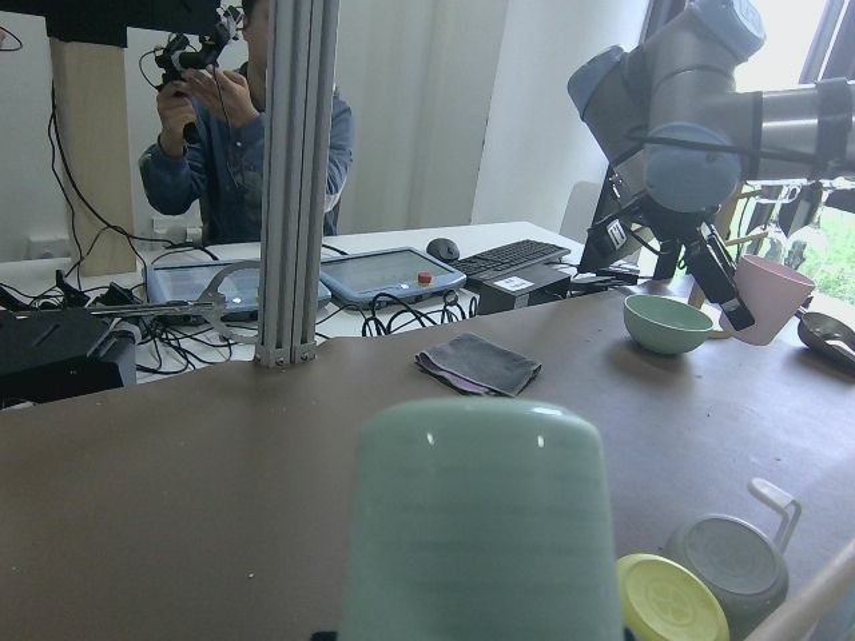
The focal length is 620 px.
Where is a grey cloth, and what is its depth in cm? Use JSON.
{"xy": [470, 363], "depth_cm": 79.9}
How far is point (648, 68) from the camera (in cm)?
53.8
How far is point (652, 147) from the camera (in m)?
0.512
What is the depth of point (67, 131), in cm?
105.2
